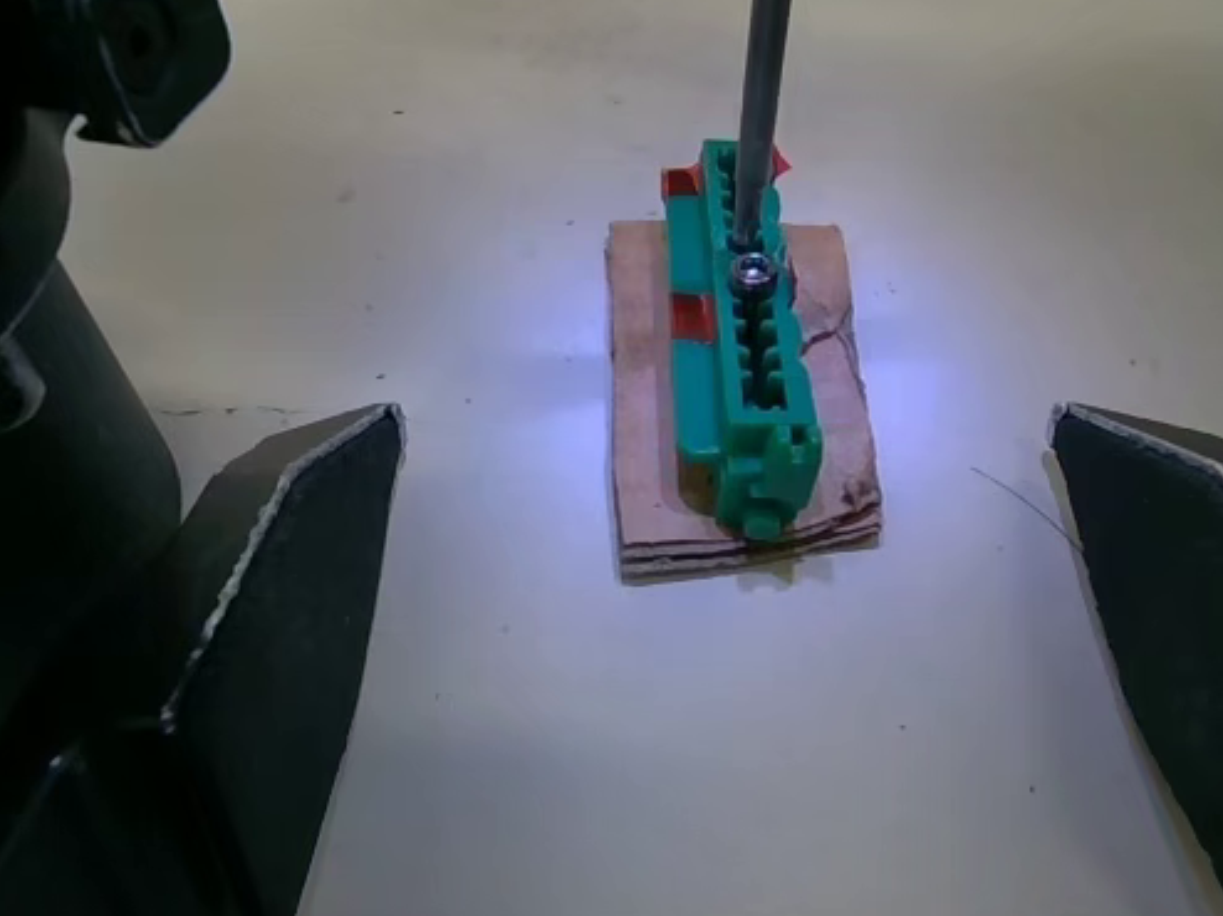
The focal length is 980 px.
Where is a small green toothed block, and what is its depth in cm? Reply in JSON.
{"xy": [738, 377], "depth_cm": 9.2}
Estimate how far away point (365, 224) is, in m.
0.13
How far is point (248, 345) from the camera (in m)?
0.12
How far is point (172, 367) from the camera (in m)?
0.12
